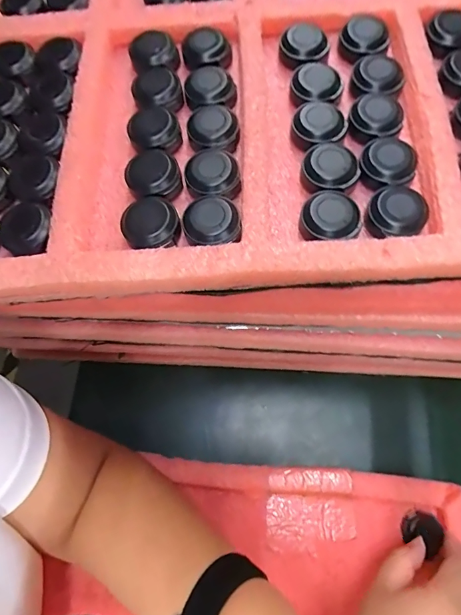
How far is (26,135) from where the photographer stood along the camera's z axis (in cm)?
22.9

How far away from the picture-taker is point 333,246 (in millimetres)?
184

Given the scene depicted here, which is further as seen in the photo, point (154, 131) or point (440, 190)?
point (154, 131)

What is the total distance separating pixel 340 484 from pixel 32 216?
30.7 cm

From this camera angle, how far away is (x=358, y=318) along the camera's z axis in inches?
9.21

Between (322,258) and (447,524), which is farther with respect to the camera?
(447,524)

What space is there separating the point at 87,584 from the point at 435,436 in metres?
0.351

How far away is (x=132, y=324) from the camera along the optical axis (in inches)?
10.75

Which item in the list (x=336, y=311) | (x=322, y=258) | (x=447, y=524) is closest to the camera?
(x=322, y=258)

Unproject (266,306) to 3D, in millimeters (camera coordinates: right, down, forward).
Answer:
(21, 0, 223)

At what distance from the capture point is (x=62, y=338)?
30.4 centimetres

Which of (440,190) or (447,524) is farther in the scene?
(447,524)

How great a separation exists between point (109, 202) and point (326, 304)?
0.135 m

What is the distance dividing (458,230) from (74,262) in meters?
0.185

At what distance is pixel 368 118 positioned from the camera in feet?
0.711

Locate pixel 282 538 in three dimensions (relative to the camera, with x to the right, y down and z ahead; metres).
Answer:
(0.046, 0.204, 0.331)

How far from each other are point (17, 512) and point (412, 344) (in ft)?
0.918

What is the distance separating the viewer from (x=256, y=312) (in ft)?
0.765

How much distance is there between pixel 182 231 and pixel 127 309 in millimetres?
64

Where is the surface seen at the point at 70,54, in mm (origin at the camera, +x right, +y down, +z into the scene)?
(-97, -152, 244)

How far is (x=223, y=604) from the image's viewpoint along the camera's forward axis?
209 mm

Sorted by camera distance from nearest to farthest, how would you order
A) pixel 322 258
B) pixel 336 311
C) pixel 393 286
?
1. pixel 322 258
2. pixel 393 286
3. pixel 336 311

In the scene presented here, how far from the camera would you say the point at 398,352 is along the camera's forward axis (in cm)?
26.9
